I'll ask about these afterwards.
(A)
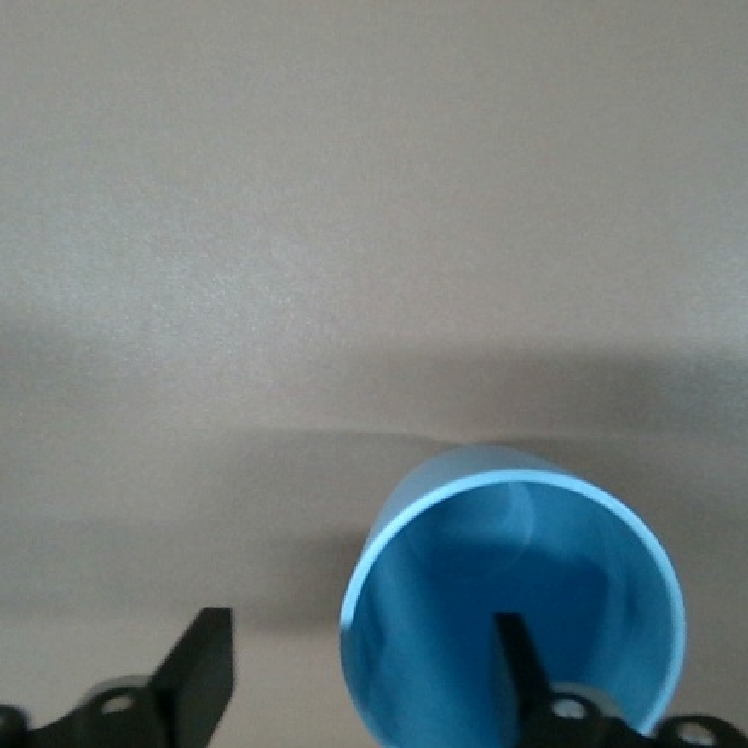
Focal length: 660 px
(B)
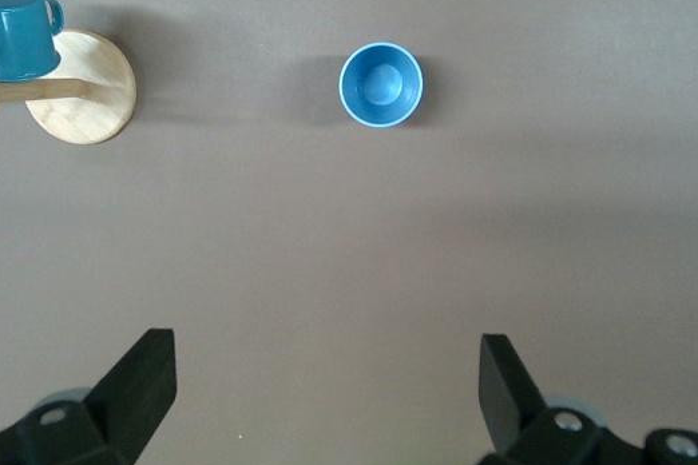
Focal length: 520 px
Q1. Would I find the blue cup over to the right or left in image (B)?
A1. Left

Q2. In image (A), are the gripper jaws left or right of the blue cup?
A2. Left

